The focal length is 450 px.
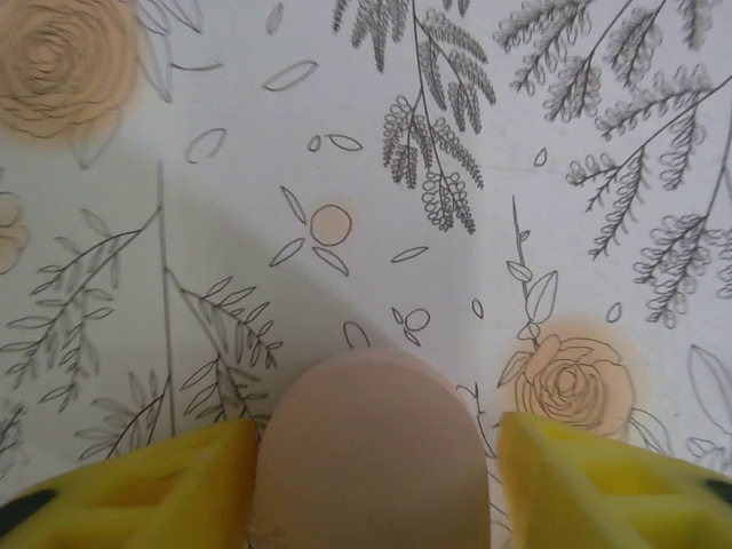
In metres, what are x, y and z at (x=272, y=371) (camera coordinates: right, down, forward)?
(-0.022, 0.022, 0.100)

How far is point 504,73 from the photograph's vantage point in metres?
0.099

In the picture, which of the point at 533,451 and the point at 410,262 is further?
the point at 410,262

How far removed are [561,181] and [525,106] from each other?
0.018 m

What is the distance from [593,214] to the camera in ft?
0.321

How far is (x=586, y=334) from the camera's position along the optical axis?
0.098 meters

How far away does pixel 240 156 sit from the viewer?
101 millimetres

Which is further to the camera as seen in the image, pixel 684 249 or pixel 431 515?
pixel 684 249

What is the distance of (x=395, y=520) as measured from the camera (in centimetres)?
6.7

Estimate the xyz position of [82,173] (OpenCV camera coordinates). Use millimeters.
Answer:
(-66, -24, 102)

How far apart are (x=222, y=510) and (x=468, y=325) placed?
0.060m

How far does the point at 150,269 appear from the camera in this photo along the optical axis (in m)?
0.101

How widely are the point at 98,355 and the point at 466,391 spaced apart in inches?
3.31

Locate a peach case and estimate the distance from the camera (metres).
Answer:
(372,445), 0.069 metres

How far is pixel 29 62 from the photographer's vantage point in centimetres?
10.3

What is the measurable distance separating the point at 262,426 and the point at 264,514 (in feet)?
0.101

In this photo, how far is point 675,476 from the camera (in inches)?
2.46
